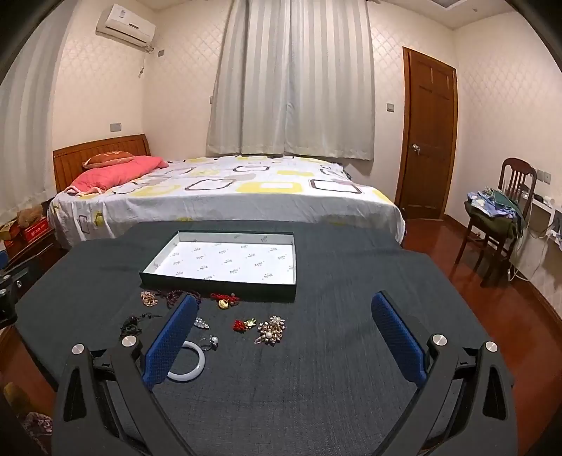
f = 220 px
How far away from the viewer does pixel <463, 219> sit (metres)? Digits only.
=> 1.913
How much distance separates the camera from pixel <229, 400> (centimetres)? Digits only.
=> 20.3
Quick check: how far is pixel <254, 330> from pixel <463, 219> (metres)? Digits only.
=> 2.746
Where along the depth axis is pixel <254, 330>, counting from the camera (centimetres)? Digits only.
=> 31.5
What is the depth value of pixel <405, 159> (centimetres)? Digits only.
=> 196.2
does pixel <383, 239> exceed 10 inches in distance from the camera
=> yes
